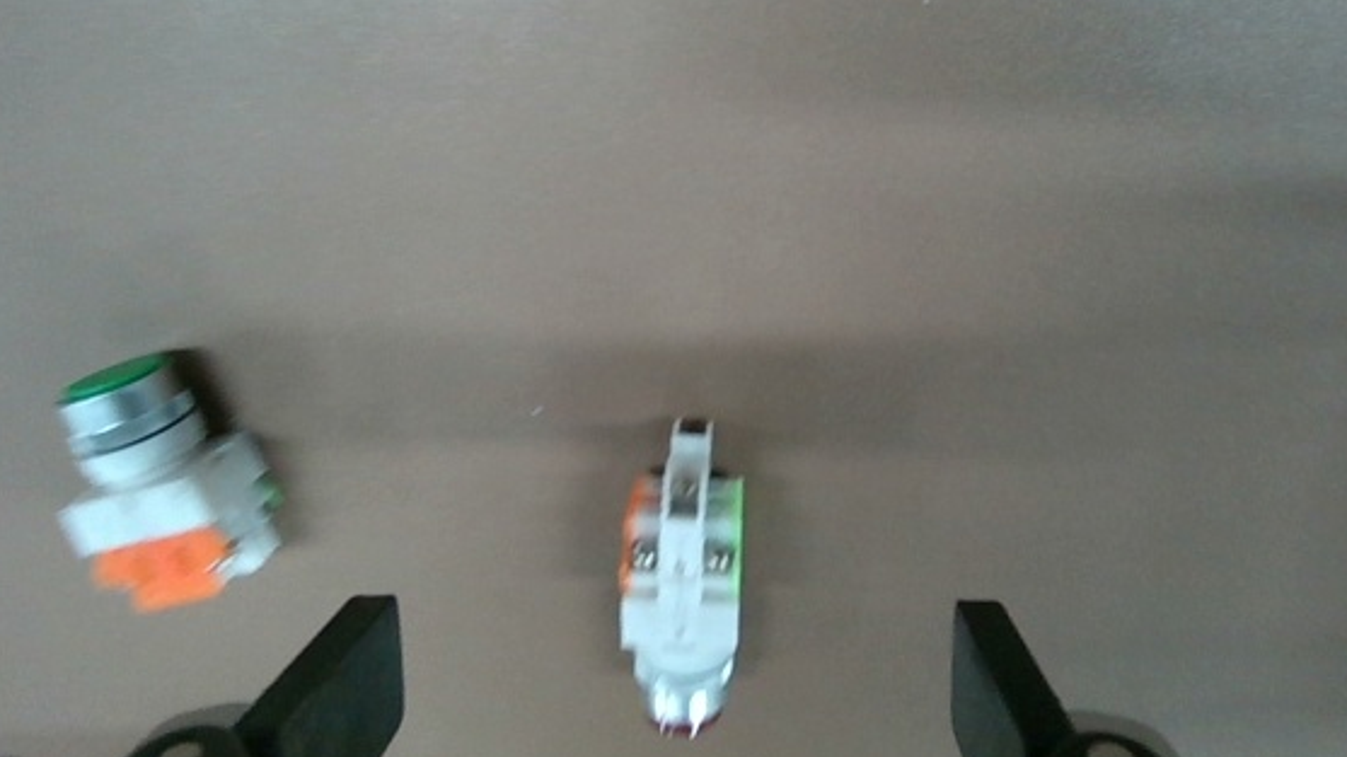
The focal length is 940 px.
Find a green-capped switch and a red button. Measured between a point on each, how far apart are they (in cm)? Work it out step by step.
Green-capped switch: at (160, 489), depth: about 23.8 cm
Red button: at (680, 576), depth: about 23.5 cm
Difference across the image: about 13.5 cm
Depth difference = 23.8 - 23.5 = 0.3 cm
Straight-line distance = sqrt(difference across the image^2 + depth difference^2) = sqrt(13.5^2 + 0.3^2) = 13.5 cm
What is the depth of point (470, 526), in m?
0.27
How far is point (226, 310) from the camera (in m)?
0.25
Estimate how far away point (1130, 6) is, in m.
0.23
